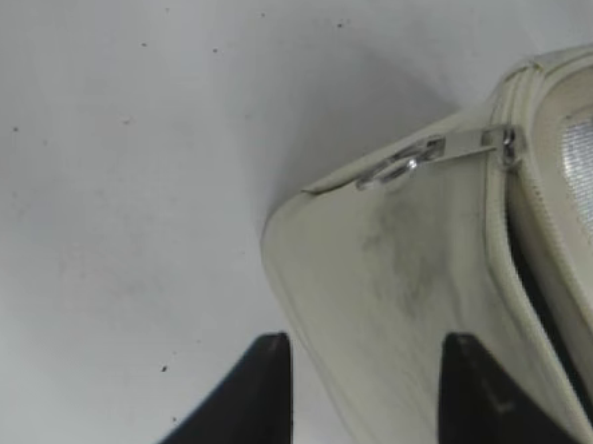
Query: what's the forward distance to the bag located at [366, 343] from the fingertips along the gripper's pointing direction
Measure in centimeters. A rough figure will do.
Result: 10
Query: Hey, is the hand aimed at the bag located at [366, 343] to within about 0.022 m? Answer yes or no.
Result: No.
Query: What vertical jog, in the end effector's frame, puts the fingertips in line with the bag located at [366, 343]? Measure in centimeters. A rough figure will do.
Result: down: 5
